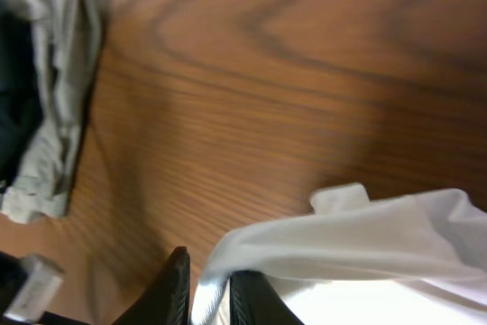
How far does the white fabric near [418, 240] sit to either side of the jaws (centimetres)?
Answer: 10.9 cm to the right
find the forward offset of the white fabric near [418, 240] from the fingertips along the approach axis
In centimetres, please.
Answer: about 5.0 cm
